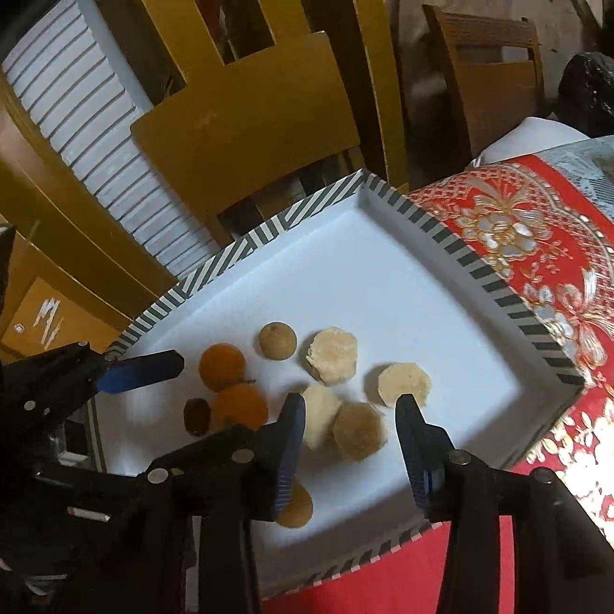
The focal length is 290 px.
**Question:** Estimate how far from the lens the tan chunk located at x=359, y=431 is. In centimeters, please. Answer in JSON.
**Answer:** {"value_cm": 14.7}

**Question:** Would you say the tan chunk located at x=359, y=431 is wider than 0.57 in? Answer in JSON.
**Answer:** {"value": true}

